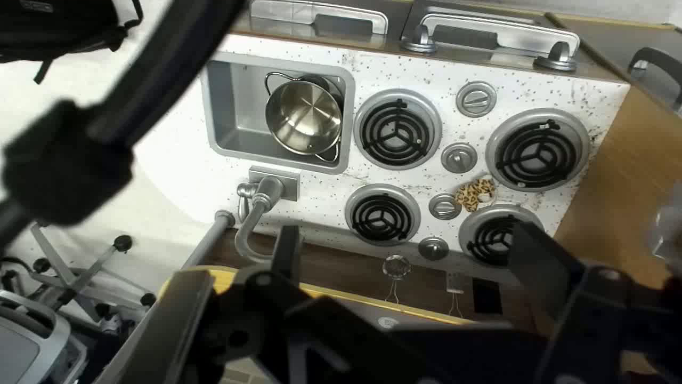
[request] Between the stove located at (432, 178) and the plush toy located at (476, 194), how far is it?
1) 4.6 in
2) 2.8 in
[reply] 2
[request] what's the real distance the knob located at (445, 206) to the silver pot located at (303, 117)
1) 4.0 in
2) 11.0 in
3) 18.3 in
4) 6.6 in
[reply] 2
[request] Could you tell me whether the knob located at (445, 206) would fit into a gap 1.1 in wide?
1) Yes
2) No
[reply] 2
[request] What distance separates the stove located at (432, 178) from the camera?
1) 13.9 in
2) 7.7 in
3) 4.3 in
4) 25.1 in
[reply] 4
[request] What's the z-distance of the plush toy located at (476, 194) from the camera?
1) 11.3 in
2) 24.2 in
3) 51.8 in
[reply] 2
